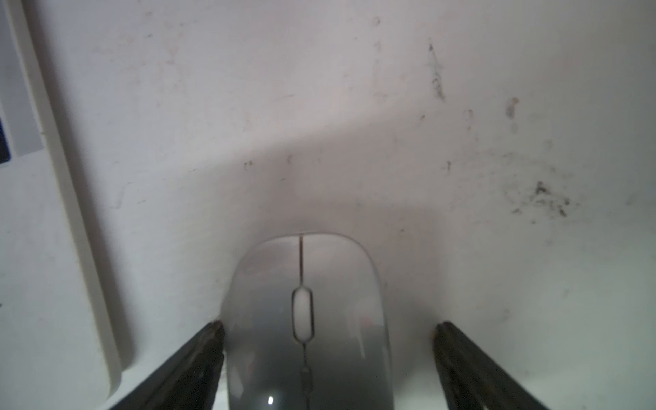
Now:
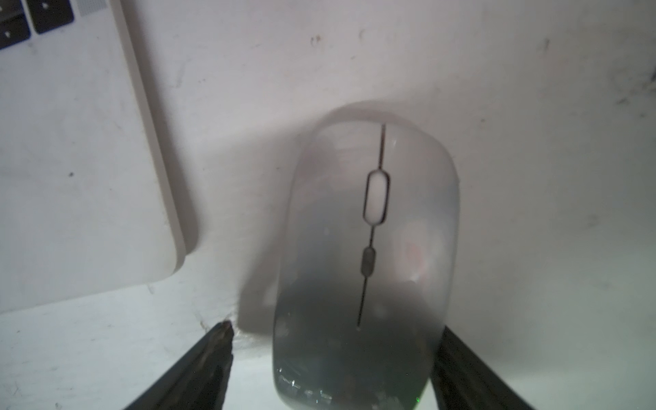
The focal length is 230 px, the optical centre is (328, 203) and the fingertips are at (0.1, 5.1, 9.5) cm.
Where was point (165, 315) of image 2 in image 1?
out of view
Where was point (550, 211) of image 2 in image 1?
[469, 307]
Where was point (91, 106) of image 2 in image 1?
[24, 238]
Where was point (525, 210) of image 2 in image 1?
[447, 307]
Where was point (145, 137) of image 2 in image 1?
[79, 267]
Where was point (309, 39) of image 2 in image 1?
[242, 163]
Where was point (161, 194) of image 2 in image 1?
[95, 321]
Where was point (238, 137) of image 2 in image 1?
[177, 252]
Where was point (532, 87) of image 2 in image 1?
[441, 200]
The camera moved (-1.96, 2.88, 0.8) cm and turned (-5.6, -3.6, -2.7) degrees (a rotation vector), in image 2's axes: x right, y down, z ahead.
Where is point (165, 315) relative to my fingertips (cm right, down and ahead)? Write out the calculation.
Same point in image 1: out of view, so can't triangulate
Estimated depth ≈ 9.8 cm
Right of the camera ≈ -6.9 cm
Down from the camera ≈ 4.5 cm
Offset = (right, down, depth) - fingertips = (-6.9, 4.5, 9.8) - (0.1, 5.1, 9.5) = (-7.0, -0.6, 0.3) cm
Would closing now pinch that exact spot? no
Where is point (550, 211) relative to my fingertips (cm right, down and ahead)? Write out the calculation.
Same point in image 1: (469, 307)
Lens distortion: small, but non-square pixels can throw off triangulation
Estimated depth ≈ 8.3 cm
Right of the camera = (x - centre x) * depth / focal length = (550 - 328) * 8.3 / 230 = 8.0 cm
Down from the camera = (y - centre y) * depth / focal length = (211 - 203) * 8.3 / 230 = 0.3 cm
Offset = (right, down, depth) - fingertips = (8.0, 0.3, 8.3) - (0.1, 5.1, 9.5) = (7.9, -4.8, -1.2) cm
Would closing now pinch that exact spot? no
